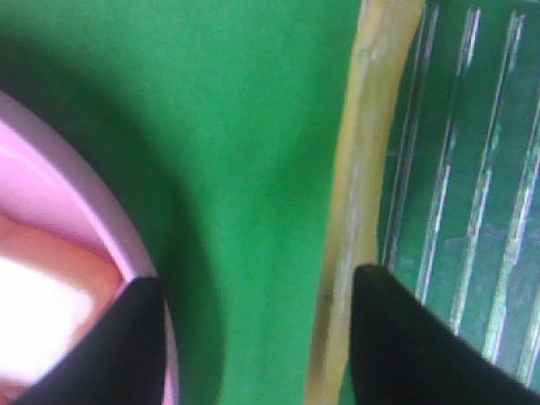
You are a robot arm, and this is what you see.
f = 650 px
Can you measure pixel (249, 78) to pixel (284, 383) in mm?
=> 102 millimeters
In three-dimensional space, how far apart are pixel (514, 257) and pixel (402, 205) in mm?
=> 35 millimeters
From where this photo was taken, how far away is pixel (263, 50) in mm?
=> 187 millimeters
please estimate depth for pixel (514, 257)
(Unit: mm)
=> 195 millimeters
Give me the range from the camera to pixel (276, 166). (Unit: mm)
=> 198 millimeters
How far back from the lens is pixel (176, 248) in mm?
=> 213 millimeters
